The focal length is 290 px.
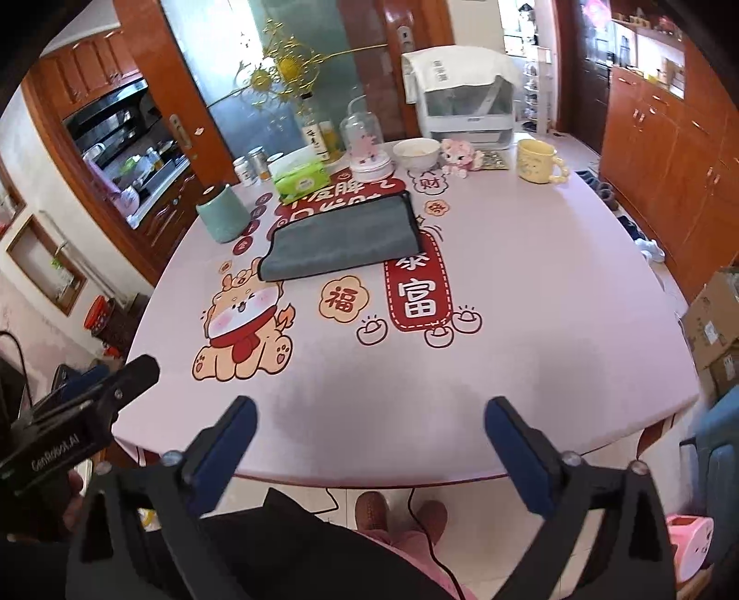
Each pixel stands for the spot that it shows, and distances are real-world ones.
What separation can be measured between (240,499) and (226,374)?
3.118ft

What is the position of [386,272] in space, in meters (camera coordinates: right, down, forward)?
(0.025, -0.072, 0.452)

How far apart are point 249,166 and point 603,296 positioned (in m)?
0.995

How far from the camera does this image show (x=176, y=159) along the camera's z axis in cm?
153.3

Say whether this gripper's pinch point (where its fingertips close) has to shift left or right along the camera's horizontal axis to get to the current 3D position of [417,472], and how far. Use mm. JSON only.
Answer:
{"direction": "right", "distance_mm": 52}

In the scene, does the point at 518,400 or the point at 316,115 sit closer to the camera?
the point at 518,400

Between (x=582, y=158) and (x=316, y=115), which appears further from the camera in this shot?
(x=582, y=158)

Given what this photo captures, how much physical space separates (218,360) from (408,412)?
1.069 feet

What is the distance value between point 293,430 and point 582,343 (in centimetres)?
41.1

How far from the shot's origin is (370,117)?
0.521 metres

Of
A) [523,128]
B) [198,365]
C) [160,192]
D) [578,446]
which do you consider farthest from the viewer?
[523,128]

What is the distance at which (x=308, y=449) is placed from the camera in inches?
12.70

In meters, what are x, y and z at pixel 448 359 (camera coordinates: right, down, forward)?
(0.099, 0.055, 0.349)

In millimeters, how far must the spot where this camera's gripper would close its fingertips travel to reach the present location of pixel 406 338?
255

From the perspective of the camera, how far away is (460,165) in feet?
1.821

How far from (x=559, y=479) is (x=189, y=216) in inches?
84.05

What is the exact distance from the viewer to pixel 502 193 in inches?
20.19

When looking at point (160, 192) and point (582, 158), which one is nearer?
point (160, 192)

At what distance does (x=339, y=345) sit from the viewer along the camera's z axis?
39.5 centimetres

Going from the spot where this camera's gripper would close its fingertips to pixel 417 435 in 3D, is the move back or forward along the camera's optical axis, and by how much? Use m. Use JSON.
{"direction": "forward", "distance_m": 0.177}

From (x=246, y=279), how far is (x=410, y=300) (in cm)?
33.3

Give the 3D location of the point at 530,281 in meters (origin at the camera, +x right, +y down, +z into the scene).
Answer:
(0.244, -0.054, 0.383)

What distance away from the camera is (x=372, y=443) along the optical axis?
0.312 meters

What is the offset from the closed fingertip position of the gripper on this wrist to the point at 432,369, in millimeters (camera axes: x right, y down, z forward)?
(76, 29, 218)

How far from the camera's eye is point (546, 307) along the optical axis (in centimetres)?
35.3

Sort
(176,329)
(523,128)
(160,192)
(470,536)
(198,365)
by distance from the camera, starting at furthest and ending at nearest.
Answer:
(523,128)
(160,192)
(470,536)
(176,329)
(198,365)

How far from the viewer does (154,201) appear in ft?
4.027
